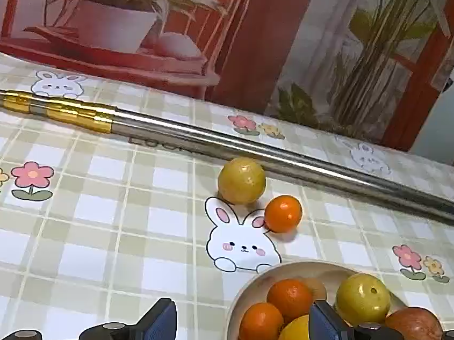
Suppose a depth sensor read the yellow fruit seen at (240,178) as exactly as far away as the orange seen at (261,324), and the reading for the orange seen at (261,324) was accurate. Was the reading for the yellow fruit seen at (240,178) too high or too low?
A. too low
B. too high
A
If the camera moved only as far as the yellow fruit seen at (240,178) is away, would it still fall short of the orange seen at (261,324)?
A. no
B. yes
A
